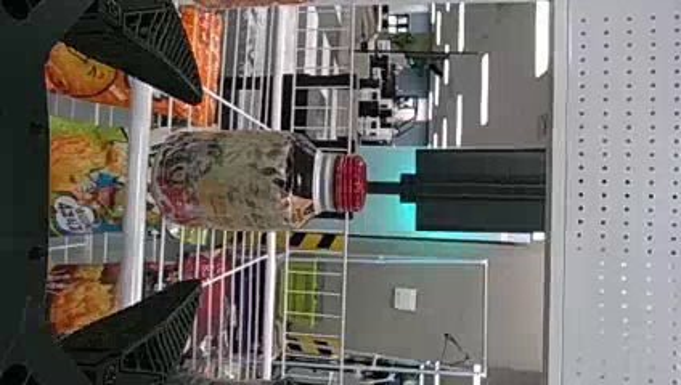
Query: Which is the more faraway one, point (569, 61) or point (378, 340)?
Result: point (378, 340)
